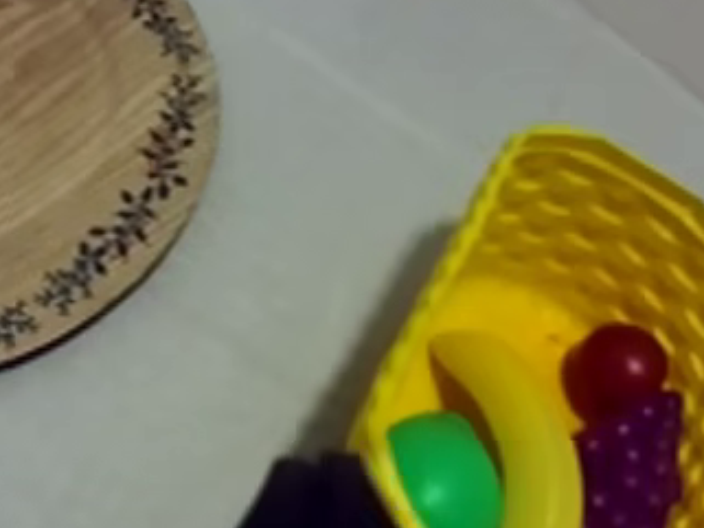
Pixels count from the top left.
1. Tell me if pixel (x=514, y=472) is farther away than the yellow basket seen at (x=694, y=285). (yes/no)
no
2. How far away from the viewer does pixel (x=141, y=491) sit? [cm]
31.6 centimetres
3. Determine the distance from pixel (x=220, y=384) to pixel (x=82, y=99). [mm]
152 millimetres
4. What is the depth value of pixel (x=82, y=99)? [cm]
38.7 centimetres
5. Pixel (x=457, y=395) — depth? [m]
0.366 metres
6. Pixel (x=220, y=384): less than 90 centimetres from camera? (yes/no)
yes
